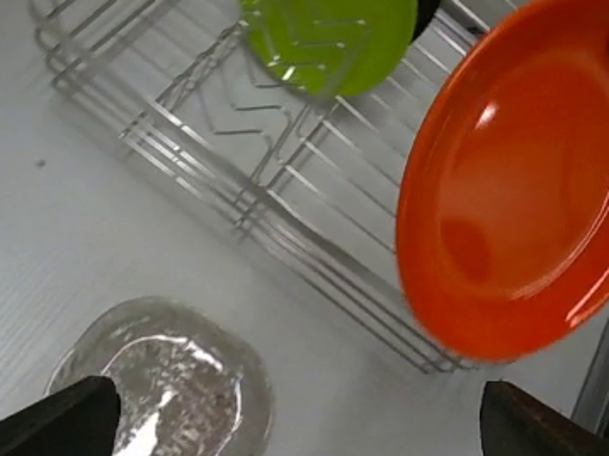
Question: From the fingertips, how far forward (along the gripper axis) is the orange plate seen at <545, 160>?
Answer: 14.7 centimetres.

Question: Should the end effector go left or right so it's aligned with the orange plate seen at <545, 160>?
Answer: Right.

